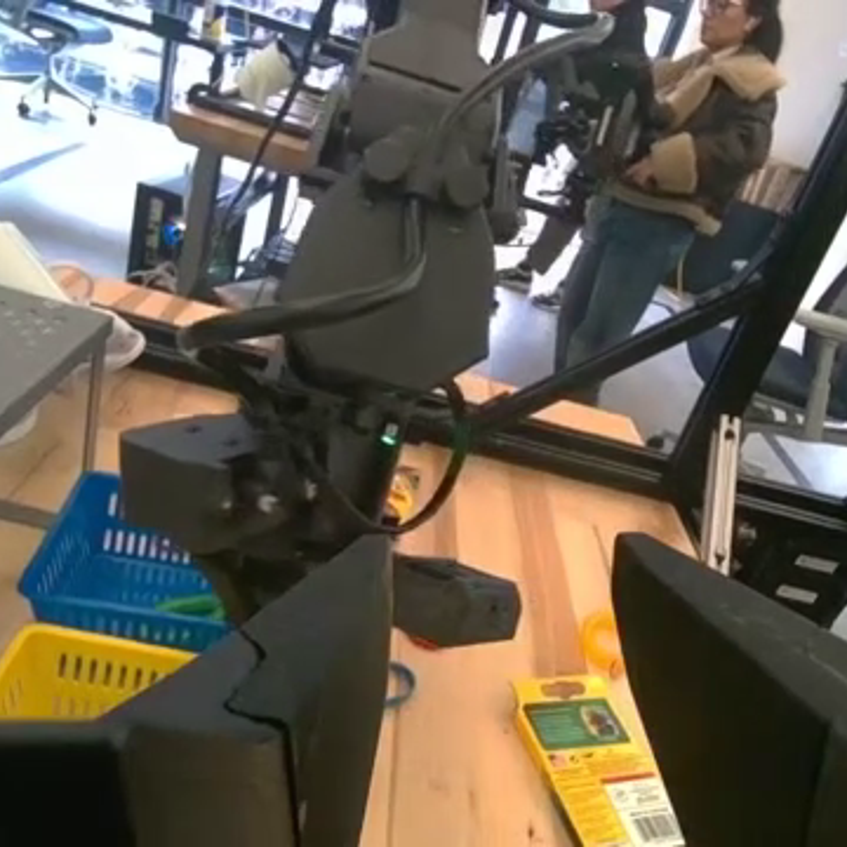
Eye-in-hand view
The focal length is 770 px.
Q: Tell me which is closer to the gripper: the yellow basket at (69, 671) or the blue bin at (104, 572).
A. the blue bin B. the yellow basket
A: B.
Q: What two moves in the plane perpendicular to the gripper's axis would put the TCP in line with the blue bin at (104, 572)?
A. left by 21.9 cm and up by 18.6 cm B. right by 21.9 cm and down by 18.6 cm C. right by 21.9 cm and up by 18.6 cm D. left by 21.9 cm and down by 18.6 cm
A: D.
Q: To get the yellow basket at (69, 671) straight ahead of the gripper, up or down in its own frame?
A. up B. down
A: B.
